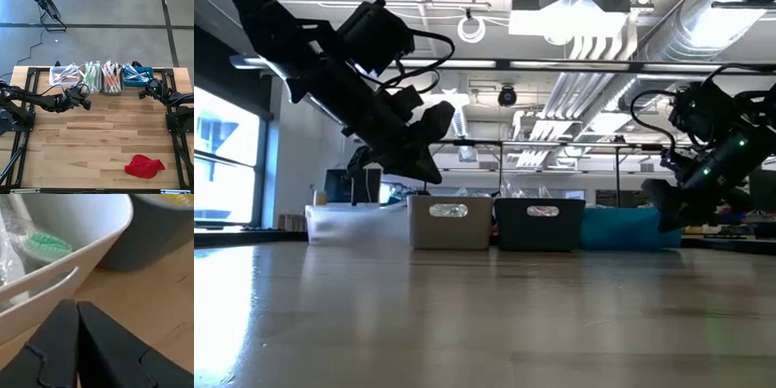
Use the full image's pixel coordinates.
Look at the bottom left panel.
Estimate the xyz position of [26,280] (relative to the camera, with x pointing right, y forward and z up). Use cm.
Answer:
(-2.8, 13.9, 0.4)

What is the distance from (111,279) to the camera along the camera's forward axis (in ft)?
0.844

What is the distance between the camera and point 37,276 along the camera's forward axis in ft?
0.466

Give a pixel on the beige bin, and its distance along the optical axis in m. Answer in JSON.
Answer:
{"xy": [49, 268], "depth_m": 0.144}

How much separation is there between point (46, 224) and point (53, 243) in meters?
0.023

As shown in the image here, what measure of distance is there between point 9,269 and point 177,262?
0.147 metres

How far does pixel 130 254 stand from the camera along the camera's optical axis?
0.237m

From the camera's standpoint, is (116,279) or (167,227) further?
(116,279)

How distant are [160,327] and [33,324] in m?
0.086

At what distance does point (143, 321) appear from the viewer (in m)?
0.247

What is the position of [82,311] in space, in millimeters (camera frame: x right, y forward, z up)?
(-4, 98, -5)

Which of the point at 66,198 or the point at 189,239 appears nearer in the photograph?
the point at 66,198

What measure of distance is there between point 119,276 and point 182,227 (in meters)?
0.060

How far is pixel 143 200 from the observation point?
186 mm

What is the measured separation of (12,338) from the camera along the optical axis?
0.209m

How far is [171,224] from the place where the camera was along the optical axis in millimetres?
207

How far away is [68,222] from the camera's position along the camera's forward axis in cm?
21.0
